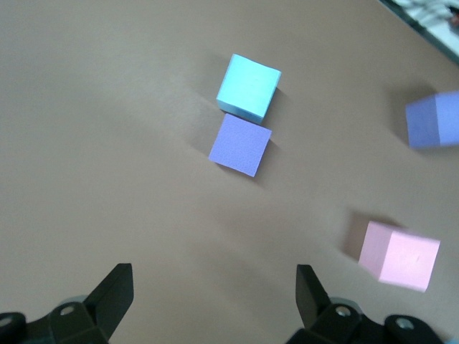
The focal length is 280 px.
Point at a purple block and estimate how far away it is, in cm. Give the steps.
Location: (239, 146)
Endpoints: (217, 136), (262, 154)
Size in pixels = sqrt((262 - 217)^2 + (154 - 136)^2) = 48 px
True size: about 5.9 cm
Distance from the camera = focal length * true size / size in pixels = 280 * 5.9 / 48 = 34.4 cm
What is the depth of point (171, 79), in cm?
39.0
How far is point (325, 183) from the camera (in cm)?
39.5
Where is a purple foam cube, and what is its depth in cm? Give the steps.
Location: (432, 116)
Endpoints: (431, 96), (436, 146)
Size in pixels = sqrt((436 - 431)^2 + (146 - 96)^2) = 50 px
True size: about 6.2 cm
Distance from the camera = focal length * true size / size in pixels = 280 * 6.2 / 50 = 34.7 cm
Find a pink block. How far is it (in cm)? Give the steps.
Location: (399, 257)
Endpoints: (391, 283), (404, 231)
Size in pixels = sqrt((404 - 391)^2 + (283 - 231)^2) = 54 px
True size: about 6.7 cm
Distance from the camera = focal length * true size / size in pixels = 280 * 6.7 / 54 = 34.7 cm
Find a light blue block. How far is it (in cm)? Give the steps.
Location: (249, 84)
Endpoints: (223, 80), (271, 98)
Size in pixels = sqrt((271 - 223)^2 + (98 - 80)^2) = 51 px
True size: about 6.2 cm
Distance from the camera = focal length * true size / size in pixels = 280 * 6.2 / 51 = 34.0 cm
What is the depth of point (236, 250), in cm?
40.1
